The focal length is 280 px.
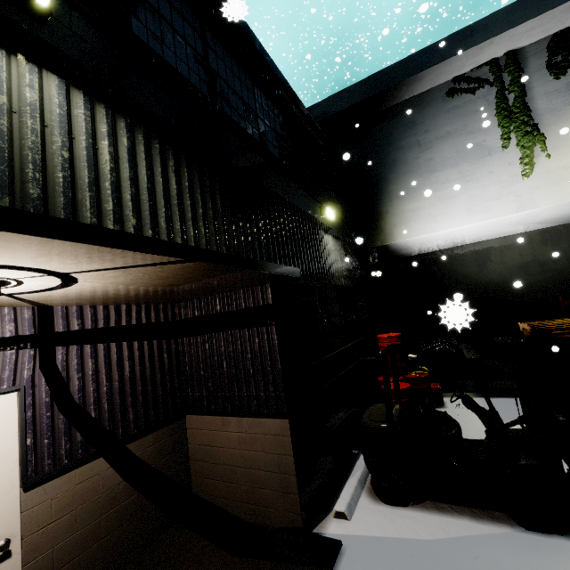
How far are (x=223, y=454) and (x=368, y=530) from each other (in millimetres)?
2239

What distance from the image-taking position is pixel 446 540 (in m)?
3.44

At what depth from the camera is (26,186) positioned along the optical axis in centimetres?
177

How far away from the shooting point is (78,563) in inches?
128

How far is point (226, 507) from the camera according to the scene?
4.37 metres

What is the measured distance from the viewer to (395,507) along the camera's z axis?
414 centimetres

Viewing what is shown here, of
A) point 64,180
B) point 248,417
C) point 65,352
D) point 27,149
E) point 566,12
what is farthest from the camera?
point 566,12

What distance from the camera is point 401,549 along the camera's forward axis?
11.2 ft

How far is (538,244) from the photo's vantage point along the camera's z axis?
11.4 m

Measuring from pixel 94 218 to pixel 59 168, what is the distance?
0.37m

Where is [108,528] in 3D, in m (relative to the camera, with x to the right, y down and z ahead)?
(-2.21, 3.05, 3.56)

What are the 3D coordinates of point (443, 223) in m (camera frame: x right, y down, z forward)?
(5.27, -2.03, 9.49)

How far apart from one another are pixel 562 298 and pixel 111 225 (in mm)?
14950

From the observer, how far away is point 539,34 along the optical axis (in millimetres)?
8312

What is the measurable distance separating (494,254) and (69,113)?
14450 millimetres

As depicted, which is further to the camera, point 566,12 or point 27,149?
point 566,12

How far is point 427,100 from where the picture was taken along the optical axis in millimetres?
9859

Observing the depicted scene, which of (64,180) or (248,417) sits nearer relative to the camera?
(64,180)

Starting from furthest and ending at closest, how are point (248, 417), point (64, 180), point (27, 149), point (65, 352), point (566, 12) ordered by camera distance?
1. point (566, 12)
2. point (248, 417)
3. point (65, 352)
4. point (64, 180)
5. point (27, 149)

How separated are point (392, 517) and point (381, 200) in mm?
9294

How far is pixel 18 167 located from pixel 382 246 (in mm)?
10261

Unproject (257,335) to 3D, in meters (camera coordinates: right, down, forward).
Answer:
(-0.40, 0.75, 4.23)
